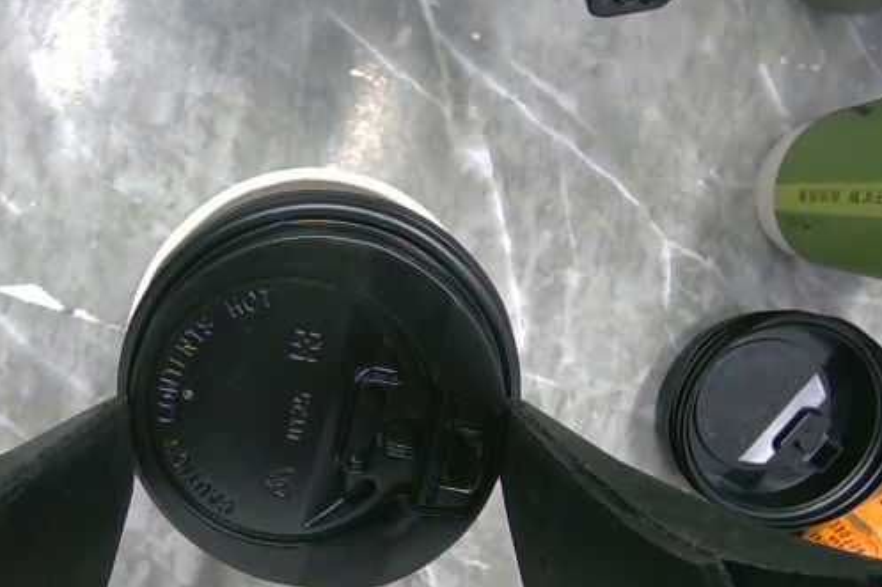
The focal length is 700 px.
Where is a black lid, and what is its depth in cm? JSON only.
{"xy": [316, 378], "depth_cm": 14.4}
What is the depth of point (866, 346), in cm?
28.6
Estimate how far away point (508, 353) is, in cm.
14.9
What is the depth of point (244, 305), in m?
0.142
